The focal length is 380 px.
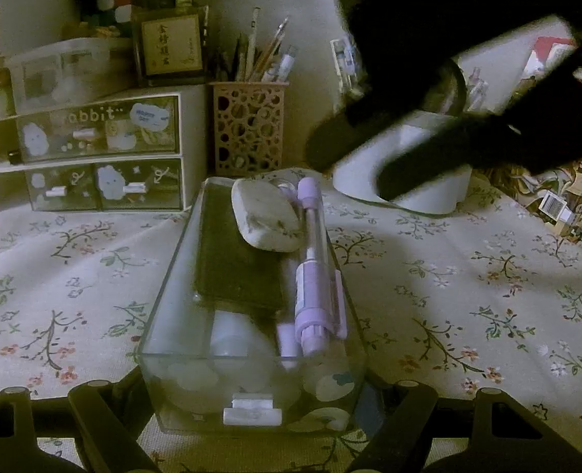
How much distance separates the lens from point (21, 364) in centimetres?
14.3

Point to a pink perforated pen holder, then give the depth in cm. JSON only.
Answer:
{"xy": [249, 131], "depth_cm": 36.9}

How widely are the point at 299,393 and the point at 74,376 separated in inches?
4.10

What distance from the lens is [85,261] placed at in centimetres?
22.4

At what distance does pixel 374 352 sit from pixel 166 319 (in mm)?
103

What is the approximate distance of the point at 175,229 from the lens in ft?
0.87

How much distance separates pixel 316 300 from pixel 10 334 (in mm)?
162

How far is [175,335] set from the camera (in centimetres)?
11.1

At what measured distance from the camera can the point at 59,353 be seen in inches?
6.05

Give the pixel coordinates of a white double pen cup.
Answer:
(421,193)

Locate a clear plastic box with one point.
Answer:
(174, 290)

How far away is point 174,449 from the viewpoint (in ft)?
0.39

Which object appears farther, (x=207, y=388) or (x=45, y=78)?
(x=45, y=78)

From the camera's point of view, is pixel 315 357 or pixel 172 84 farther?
pixel 172 84

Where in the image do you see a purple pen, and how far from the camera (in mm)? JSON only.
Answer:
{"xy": [316, 290], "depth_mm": 130}

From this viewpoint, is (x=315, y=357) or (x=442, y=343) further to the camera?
(x=442, y=343)

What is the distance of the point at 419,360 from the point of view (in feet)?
0.56

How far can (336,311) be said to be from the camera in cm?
12.7

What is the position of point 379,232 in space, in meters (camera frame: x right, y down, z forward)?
(0.068, -0.004, 0.292)

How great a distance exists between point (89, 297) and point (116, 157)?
13.0 centimetres

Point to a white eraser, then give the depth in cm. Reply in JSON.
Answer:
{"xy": [267, 213], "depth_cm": 16.2}

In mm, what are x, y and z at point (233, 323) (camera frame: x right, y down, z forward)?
(-18, 28, 119)
